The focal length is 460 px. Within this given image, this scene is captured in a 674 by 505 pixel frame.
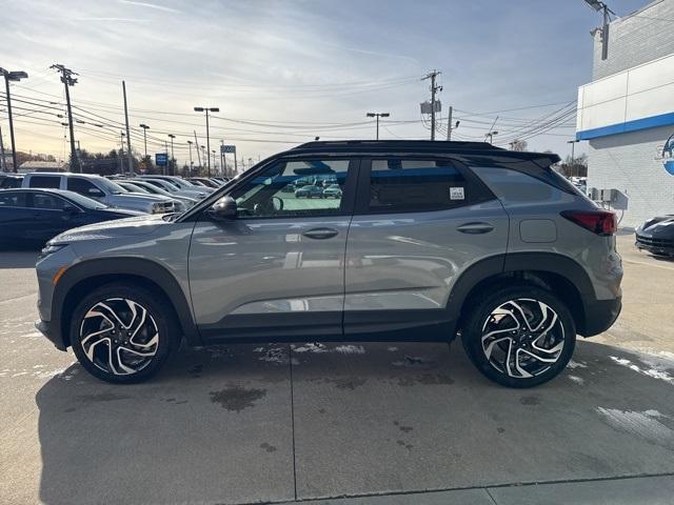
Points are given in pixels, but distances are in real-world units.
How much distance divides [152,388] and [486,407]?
8.38 ft

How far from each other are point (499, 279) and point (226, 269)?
2114 mm

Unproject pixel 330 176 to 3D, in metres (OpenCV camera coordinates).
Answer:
(-0.05, -0.59, 3.58)

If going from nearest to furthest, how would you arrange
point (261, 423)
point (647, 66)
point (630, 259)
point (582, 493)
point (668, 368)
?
1. point (582, 493)
2. point (261, 423)
3. point (668, 368)
4. point (630, 259)
5. point (647, 66)

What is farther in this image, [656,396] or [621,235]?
[621,235]

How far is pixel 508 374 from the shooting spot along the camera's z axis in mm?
3615

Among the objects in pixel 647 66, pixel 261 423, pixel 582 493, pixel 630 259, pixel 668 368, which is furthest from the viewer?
pixel 647 66

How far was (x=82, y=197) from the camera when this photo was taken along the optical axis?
1081cm

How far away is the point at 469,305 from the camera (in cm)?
367

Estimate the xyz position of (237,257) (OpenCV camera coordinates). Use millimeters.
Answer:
(-741, 35, 3445)

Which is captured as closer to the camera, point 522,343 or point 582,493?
point 582,493

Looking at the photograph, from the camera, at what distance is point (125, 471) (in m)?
2.62

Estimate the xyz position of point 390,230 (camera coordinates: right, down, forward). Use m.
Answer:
(0.39, -0.16, 3.44)

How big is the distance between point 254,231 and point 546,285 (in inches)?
92.5

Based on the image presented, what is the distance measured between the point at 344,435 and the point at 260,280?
124cm

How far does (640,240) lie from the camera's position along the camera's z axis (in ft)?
33.0

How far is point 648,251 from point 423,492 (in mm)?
10663

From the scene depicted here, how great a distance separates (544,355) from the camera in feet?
11.8

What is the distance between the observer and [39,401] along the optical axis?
11.3ft

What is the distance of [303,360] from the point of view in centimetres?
423

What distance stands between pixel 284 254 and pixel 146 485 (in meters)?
1.68

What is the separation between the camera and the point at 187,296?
138 inches

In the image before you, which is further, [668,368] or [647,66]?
[647,66]
